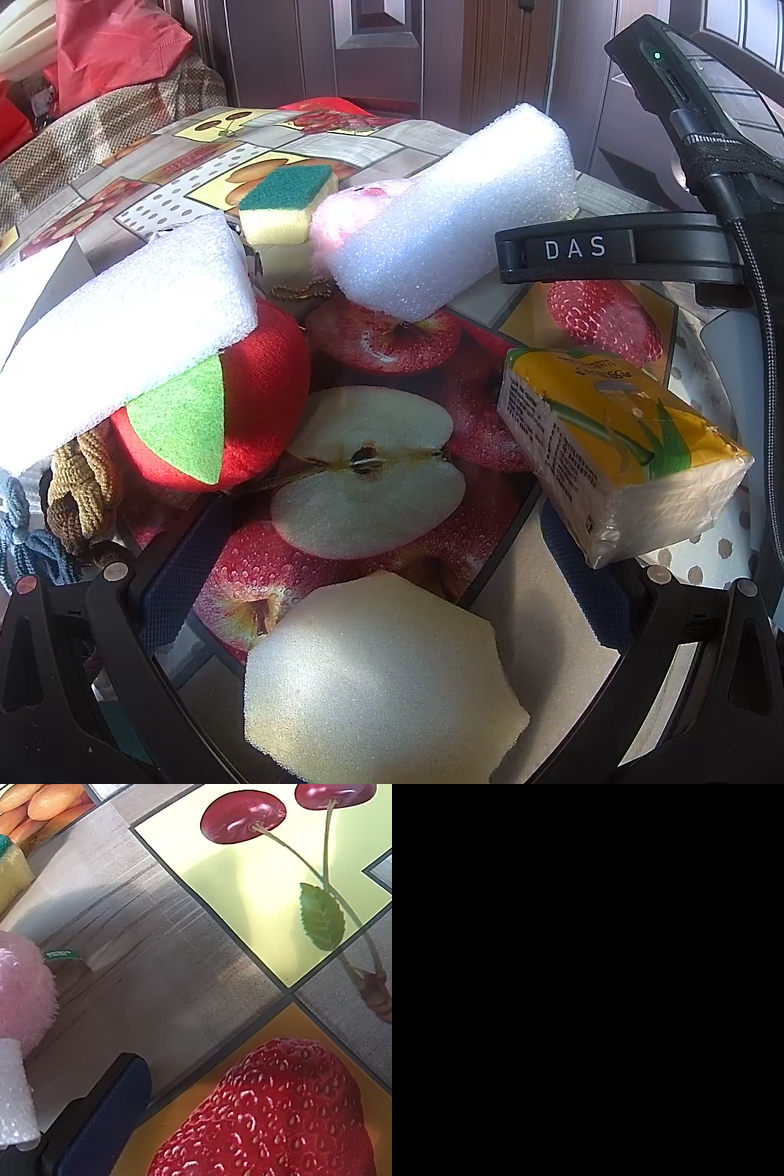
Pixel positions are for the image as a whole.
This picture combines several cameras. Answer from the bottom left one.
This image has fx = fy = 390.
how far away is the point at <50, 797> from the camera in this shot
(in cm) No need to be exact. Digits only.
23

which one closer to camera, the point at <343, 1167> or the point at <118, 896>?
point at <343, 1167>

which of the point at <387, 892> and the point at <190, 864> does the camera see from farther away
point at <190, 864>

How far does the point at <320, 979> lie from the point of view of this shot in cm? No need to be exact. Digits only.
12

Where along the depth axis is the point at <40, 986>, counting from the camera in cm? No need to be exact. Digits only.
12

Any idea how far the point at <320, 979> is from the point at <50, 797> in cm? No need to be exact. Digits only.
21

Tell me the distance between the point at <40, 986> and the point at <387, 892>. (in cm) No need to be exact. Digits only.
12

